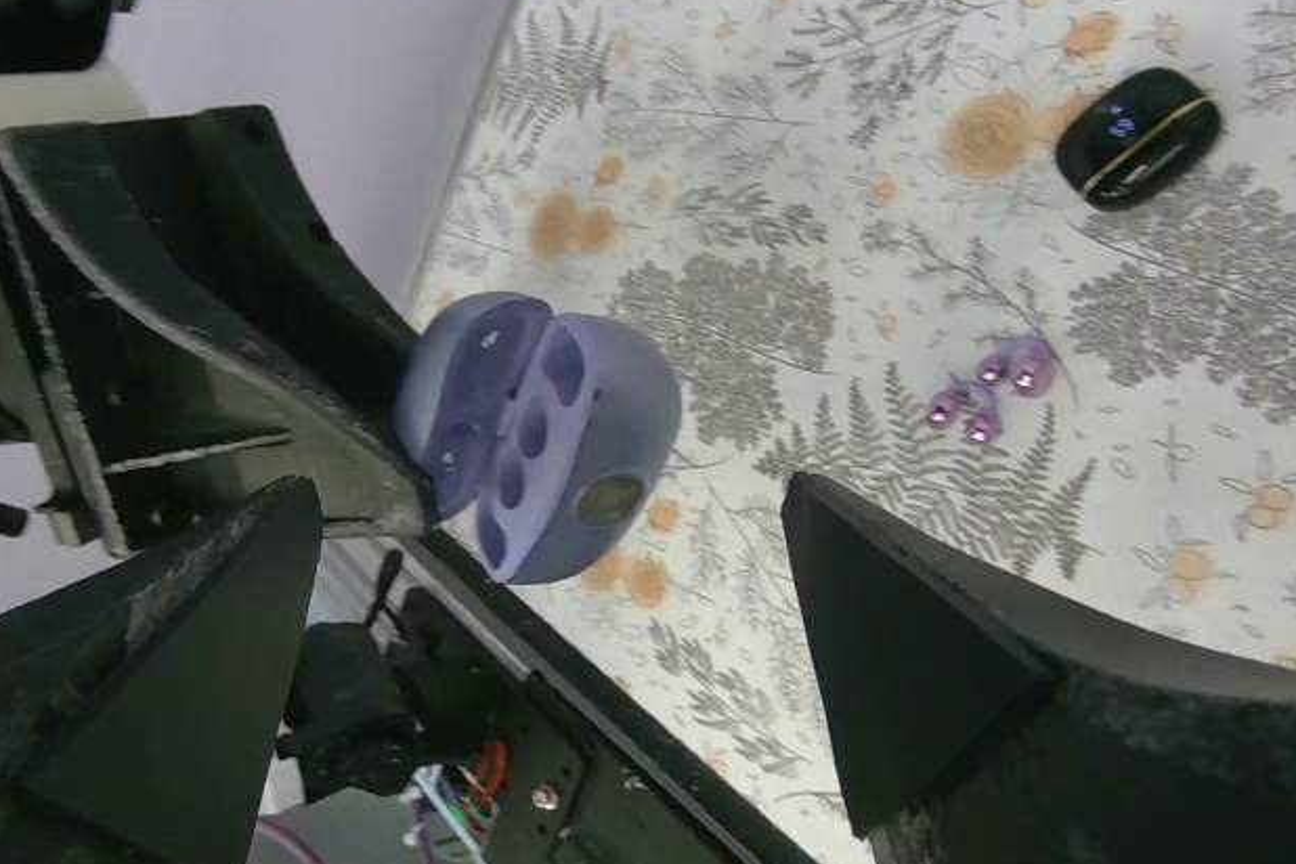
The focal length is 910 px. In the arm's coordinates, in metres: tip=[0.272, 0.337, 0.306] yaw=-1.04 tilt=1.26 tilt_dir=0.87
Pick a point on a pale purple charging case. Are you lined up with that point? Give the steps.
Pale purple charging case: at (537, 416)
Going straight down, the gripper lands at: (1112, 553)
Gap right in the image ≈ -0.023 m
Gap up in the image ≈ 0.019 m
Image right, in the arm's axes = (cos(yaw), sin(yaw)) = (cos(-1.04), sin(-1.04)) = (0.506, -0.862)
Image up, in the arm's axes = (-sin(yaw), cos(yaw)) = (0.862, 0.506)
Move = gap right * image right + gap up * image up = -0.023 * (0.506, -0.862) + 0.019 * (0.862, 0.506) = (0.005, 0.029) m
New position = tip + move = (0.272, 0.337) + (0.005, 0.029) = (0.277, 0.366) m
Length of the move = sqrt(0.005^2 + 0.029^2) = 0.029 m
Lined up (within 0.02 m)? 0.029 >= 0.02, so no
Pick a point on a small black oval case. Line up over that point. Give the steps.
Small black oval case: at (1143, 135)
Going straight down, the gripper lands at: (1112, 553)
Gap right in the image ≈ 0.039 m
Gap up in the image ≈ 0.155 m
Image right, in the arm's axes = (cos(yaw), sin(yaw)) = (cos(-1.04), sin(-1.04)) = (0.506, -0.862)
Image up, in the arm's axes = (-sin(yaw), cos(yaw)) = (0.862, 0.506)
Move = gap right * image right + gap up * image up = 0.039 * (0.506, -0.862) + 0.155 * (0.862, 0.506) = (0.153, 0.045) m
New position = tip + move = (0.272, 0.337) + (0.153, 0.045) = (0.425, 0.382) m
Length of the move = sqrt(0.153^2 + 0.045^2) = 0.159 m
Lined up to begin with (within 0.02 m)? 0.159 >= 0.02, so no
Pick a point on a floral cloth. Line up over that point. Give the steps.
Floral cloth: at (810, 55)
Going straight down, the gripper lands at: (1112, 553)
Gap right in the image ≈ -0.108 m
Gap up in the image ≈ 0.266 m
Image right, in the arm's axes = (cos(yaw), sin(yaw)) = (cos(-1.04), sin(-1.04)) = (0.506, -0.862)
Image up, in the arm's axes = (-sin(yaw), cos(yaw)) = (0.862, 0.506)
Move = gap right * image right + gap up * image up = -0.108 * (0.506, -0.862) + 0.266 * (0.862, 0.506) = (0.175, 0.228) m
New position = tip + move = (0.272, 0.337) + (0.175, 0.228) = (0.447, 0.565) m
Length of the move = sqrt(0.175^2 + 0.228^2) = 0.287 m
Lined up to begin with (within 0.02 m)? 0.287 >= 0.02, so no
